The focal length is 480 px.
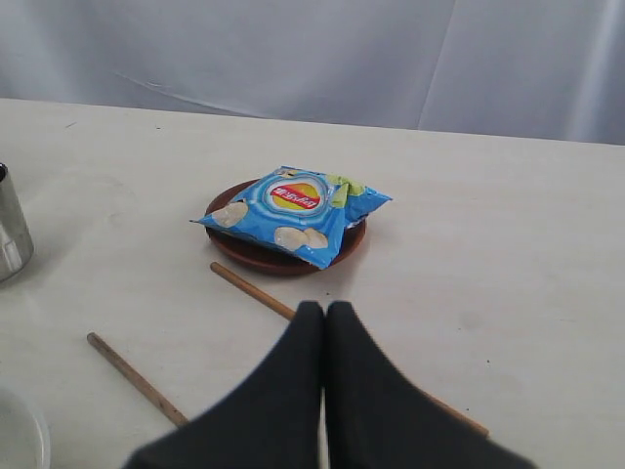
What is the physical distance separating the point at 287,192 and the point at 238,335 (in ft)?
0.44

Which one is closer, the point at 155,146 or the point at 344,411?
the point at 344,411

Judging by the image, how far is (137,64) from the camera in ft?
3.10

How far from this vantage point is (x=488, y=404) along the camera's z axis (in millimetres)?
323

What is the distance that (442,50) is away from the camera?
857 mm

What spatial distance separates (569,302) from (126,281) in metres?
0.37

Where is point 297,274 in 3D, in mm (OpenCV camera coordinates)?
(-12, 51, 415)

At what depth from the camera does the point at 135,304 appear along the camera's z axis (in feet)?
1.24

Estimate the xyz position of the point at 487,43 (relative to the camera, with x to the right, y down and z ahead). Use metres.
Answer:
(0.301, -0.294, 0.830)

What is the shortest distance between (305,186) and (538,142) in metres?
0.41

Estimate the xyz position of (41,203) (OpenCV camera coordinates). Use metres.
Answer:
(-0.269, -0.011, 0.484)

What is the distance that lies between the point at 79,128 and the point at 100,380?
0.41 meters

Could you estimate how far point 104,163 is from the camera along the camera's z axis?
0.56 meters

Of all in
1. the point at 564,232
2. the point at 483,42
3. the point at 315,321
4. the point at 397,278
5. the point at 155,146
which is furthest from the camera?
the point at 483,42

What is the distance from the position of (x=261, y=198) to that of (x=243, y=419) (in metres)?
0.36

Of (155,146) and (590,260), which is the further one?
(155,146)

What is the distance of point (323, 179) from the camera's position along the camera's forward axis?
0.44 m

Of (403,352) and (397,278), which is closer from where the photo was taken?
(403,352)

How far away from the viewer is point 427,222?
49.4 cm

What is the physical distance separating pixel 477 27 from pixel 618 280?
1.771 feet

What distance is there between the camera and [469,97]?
88.6 cm

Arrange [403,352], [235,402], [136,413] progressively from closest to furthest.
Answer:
[235,402] < [136,413] < [403,352]

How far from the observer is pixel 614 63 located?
79.2 centimetres
